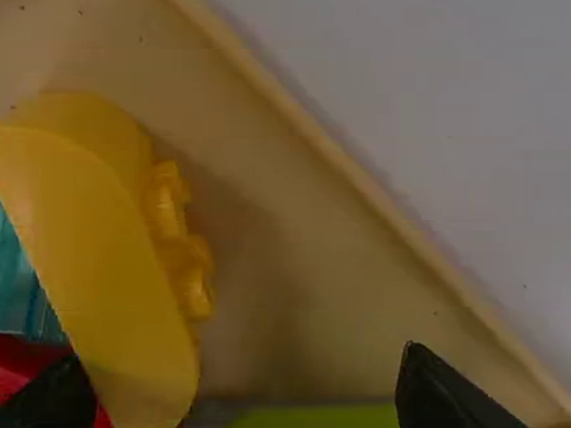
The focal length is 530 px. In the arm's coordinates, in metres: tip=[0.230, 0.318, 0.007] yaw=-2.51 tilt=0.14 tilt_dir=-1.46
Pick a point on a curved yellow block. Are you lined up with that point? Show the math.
Curved yellow block: at (87, 247)
Where the gripper would land: (234, 287)
Offset right in the picture ≈ -0.025 m
Offset up in the picture ≈ 0.027 m
Picture right, in the arm's axes = (cos(yaw), sin(yaw)) = (cos(-2.51), sin(-2.51)) = (-0.807, -0.590)
Picture up, in the arm's axes = (-sin(yaw), cos(yaw)) = (0.590, -0.807)
Move = offset right × picture right + offset up × picture up = -0.025 × (-0.807, -0.590) + 0.027 × (0.590, -0.807) = (0.036, -0.007) m
New position = tip + move = (0.230, 0.318) + (0.036, -0.007) = (0.266, 0.311) m
Distance to move = √(0.036² + (-0.007)²) = 0.037 m
Lined up (within 0.02 m)? 0.037 ≥ 0.02, so no
